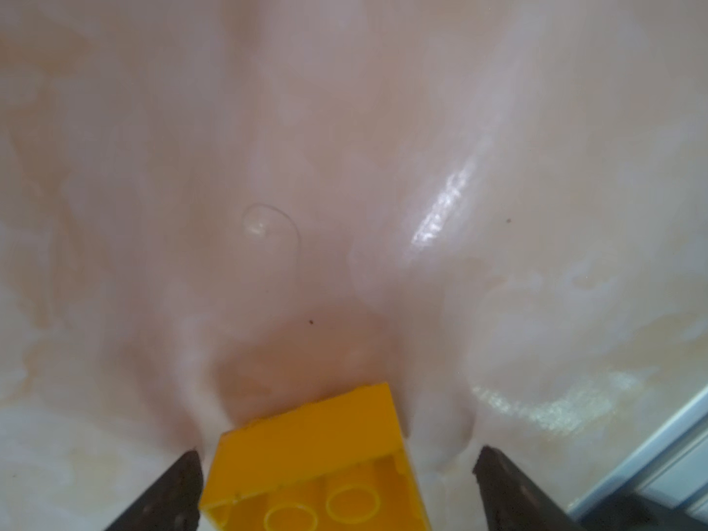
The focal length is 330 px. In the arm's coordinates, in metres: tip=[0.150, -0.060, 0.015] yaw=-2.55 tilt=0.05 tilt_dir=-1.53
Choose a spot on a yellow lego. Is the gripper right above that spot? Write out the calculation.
Yellow lego: at (312, 488)
Going straight down, the gripper lands at: (336, 468)
Offset right in the picture ≈ -0.007 m
Offset up in the picture ≈ 0.009 m, after correcting for the viewing angle (in raw pixels, the point is below the landing spot)
Picture right, in the arm's axes = (cos(yaw), sin(yaw)) = (cos(-2.55), sin(-2.55)) = (-0.830, -0.558)
Picture up, in the arm's axes = (-sin(yaw), cos(yaw)) = (0.558, -0.830)
Move = offset right × picture right + offset up × picture up = -0.007 × (-0.830, -0.558) + 0.009 × (0.558, -0.830) = (0.011, -0.004) m
New position = tip + move = (0.150, -0.060) + (0.011, -0.004) = (0.161, -0.064) m
Distance to move = √(0.011² + (-0.004)²) = 0.012 m
Lined up (within 0.02 m)? 0.012 < 0.02, so yes
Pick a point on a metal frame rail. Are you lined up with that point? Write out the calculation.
Metal frame rail: at (703, 407)
Going straight down, the gripper lands at: (336, 468)
Offset right in the picture ≈ 0.117 m
Offset up in the picture ≈ 0.008 m
Picture right, in the arm's axes = (cos(yaw), sin(yaw)) = (cos(-2.55), sin(-2.55)) = (-0.830, -0.558)
Picture up, in the arm's axes = (-sin(yaw), cos(yaw)) = (0.558, -0.830)
Move = offset right × picture right + offset up × picture up = 0.117 × (-0.830, -0.558) + 0.008 × (0.558, -0.830) = (-0.093, -0.072) m
New position = tip + move = (0.150, -0.060) + (-0.093, -0.072) = (0.057, -0.132) m
Distance to move = √((-0.093)² + (-0.072)²) = 0.118 m
Lined up (within 0.02 m)? 0.118 ≥ 0.02, so no
